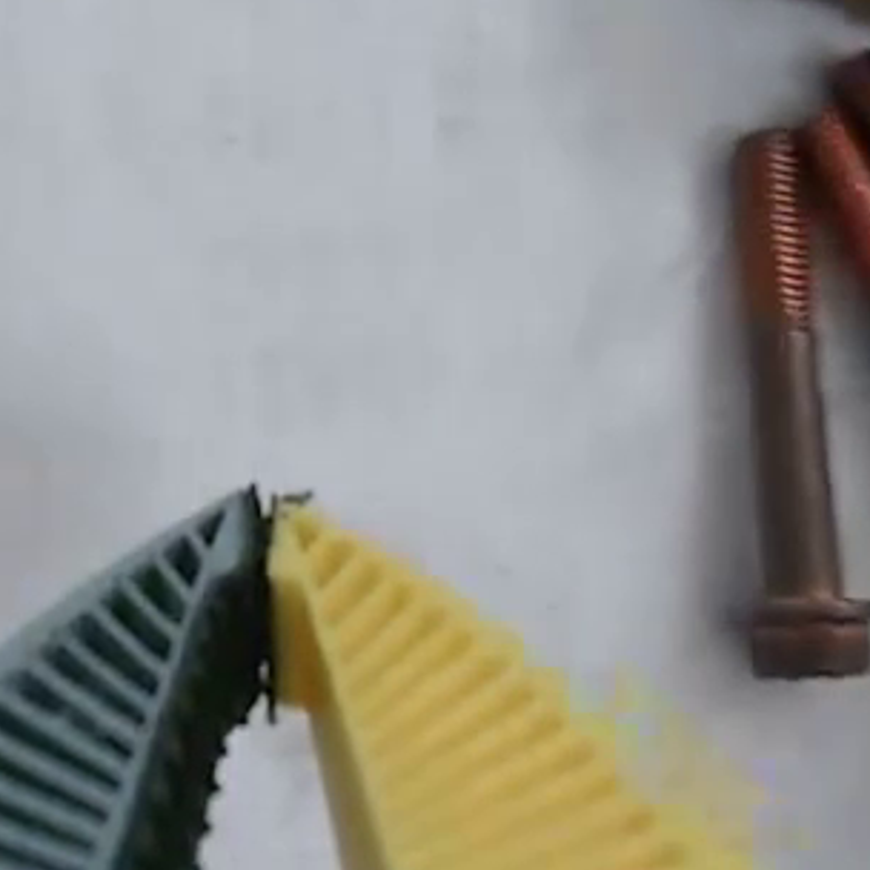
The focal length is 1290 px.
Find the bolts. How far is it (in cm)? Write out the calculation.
Position in the image: (799, 402)
Endpoints: (804, 200), (818, 675)
Span in the image = √((818 - 804)² + (675 - 200)²) = 475 px
True span ≈ 6.7 cm
Distance from the camera = focal length × true span / span in the image = 1290 × 6.7 / 475 = 18.2 cm
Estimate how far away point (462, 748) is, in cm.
9.8
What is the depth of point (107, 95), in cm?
18.4
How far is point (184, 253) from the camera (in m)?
0.182
